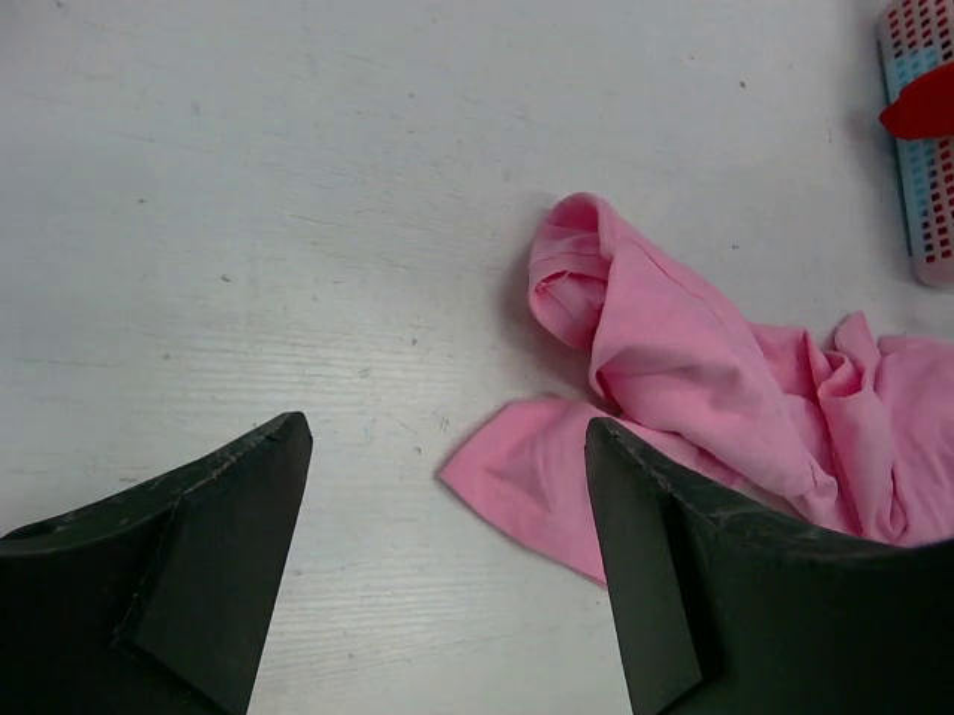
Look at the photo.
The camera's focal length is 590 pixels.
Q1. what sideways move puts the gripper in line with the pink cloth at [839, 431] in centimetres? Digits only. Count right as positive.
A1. 26.5

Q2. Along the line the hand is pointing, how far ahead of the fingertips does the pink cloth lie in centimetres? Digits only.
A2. 13.9

